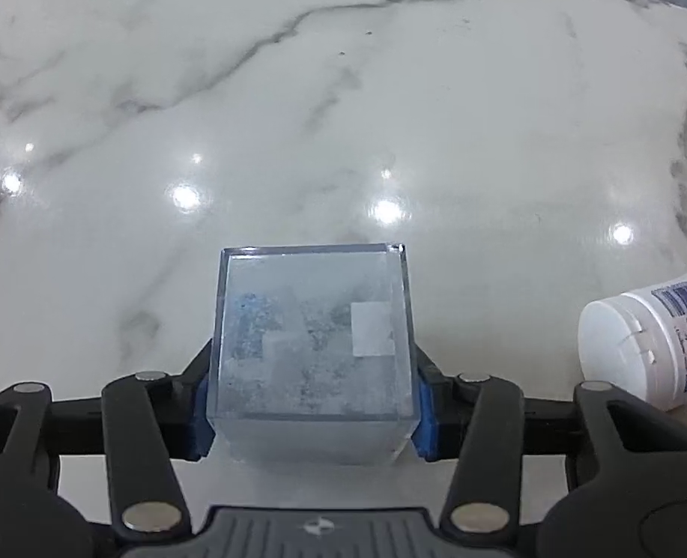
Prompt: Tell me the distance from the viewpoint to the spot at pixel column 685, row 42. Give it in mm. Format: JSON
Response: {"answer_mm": 307}

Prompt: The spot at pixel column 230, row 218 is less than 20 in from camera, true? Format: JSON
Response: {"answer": true}

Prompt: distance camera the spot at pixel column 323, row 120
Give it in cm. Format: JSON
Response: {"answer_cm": 22.8}

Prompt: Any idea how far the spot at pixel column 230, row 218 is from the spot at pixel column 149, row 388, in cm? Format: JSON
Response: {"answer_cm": 10.3}

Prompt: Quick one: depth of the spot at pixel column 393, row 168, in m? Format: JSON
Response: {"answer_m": 0.219}

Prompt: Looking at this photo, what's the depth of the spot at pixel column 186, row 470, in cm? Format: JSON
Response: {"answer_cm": 15.3}

